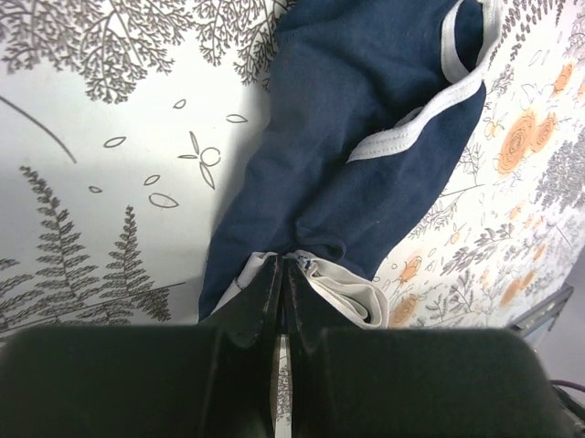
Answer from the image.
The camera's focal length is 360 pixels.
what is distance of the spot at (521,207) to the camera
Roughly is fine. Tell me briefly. The depth at the spot at (521,207) is 12 inches.
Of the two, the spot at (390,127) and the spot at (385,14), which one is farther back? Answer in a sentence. As for the spot at (390,127) and the spot at (385,14), the farther away is the spot at (390,127).
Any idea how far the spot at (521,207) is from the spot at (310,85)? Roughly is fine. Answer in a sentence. The spot at (521,207) and the spot at (310,85) sit about 11 inches from each other.
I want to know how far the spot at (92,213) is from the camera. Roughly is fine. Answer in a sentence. The spot at (92,213) lies at roughly 4 inches from the camera.
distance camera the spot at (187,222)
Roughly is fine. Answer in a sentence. The range from the camera to the spot at (187,222) is 5 inches.
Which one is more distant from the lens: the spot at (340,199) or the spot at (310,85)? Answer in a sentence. In terms of distance to the camera, between the spot at (340,199) and the spot at (310,85) the larger belongs to the spot at (340,199).
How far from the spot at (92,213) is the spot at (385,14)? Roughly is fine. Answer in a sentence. The distance separating the spot at (385,14) and the spot at (92,213) is roughly 4 inches.
